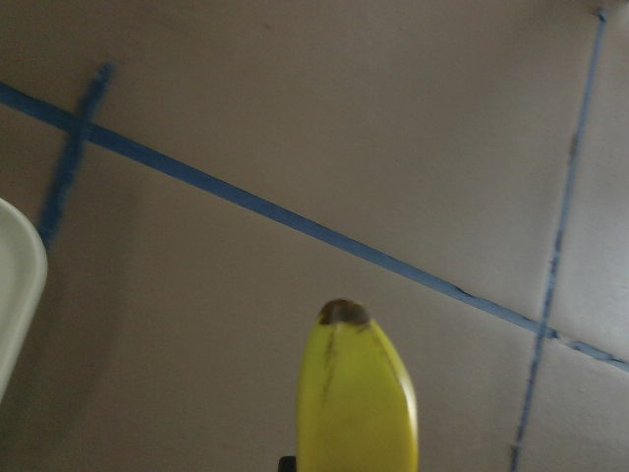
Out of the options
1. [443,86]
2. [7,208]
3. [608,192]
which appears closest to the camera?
[7,208]

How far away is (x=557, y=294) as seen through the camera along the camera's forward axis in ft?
1.440

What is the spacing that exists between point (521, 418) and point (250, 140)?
0.347 m

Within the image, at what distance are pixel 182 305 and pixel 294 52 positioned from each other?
178 millimetres

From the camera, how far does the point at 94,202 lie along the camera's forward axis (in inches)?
9.76

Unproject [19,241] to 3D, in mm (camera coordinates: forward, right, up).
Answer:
(226, -146, -1)

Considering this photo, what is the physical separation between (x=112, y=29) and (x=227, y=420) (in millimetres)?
237

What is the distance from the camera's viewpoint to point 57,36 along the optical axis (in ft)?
0.782

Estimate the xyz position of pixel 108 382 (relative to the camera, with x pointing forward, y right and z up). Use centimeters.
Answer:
(25.2, -11.4, -7.9)

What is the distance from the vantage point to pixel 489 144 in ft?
1.287

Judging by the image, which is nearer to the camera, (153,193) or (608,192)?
(153,193)

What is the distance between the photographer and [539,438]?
0.426 m

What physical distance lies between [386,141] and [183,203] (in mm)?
157

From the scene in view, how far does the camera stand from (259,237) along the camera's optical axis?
29.4cm

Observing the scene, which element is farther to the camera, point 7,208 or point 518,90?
point 518,90

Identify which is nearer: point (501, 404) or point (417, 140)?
point (417, 140)

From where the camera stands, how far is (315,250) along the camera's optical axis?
0.313m

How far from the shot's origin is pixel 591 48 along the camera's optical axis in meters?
0.461

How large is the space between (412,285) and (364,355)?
23.2cm

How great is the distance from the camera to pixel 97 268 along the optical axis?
24.9 centimetres

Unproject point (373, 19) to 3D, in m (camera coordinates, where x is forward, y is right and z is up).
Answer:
(0.333, 0.043, 0.160)

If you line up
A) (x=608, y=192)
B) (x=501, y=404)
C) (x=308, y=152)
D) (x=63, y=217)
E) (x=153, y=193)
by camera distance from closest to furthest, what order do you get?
(x=63, y=217) → (x=153, y=193) → (x=308, y=152) → (x=501, y=404) → (x=608, y=192)

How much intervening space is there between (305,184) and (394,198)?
0.076 meters
